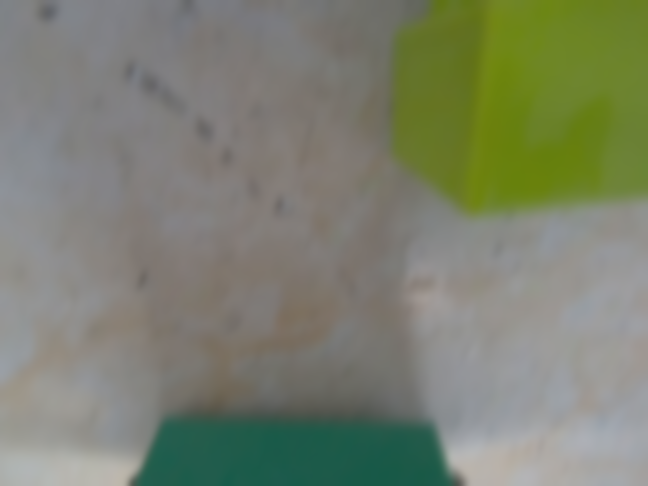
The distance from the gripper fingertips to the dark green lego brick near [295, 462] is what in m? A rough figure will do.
0.02m
